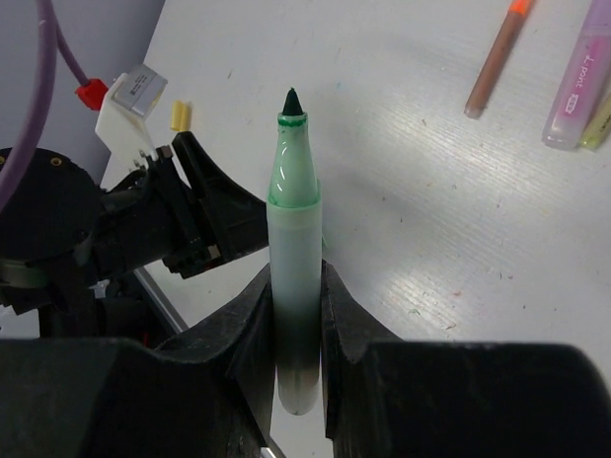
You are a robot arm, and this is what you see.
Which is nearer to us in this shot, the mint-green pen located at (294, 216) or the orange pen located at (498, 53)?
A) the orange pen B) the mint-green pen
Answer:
B
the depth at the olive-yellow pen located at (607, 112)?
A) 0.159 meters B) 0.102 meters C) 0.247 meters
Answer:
C
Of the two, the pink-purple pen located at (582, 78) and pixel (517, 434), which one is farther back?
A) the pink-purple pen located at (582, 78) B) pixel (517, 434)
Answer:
A
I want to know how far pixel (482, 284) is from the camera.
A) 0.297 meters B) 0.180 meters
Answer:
A
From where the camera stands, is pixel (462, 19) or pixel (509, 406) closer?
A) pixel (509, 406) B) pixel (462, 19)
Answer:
A
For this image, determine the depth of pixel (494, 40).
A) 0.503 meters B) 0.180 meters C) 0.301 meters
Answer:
C
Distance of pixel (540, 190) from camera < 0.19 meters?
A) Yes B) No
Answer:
B
